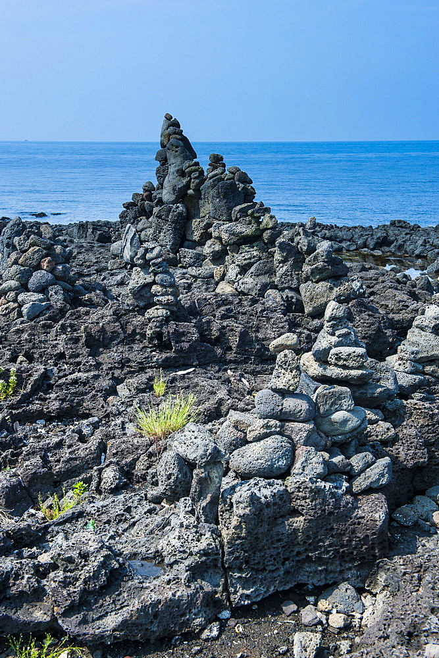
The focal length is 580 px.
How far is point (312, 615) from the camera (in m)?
5.309
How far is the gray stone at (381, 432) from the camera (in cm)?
687.5
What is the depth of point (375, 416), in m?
7.016
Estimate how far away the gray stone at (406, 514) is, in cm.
656.4
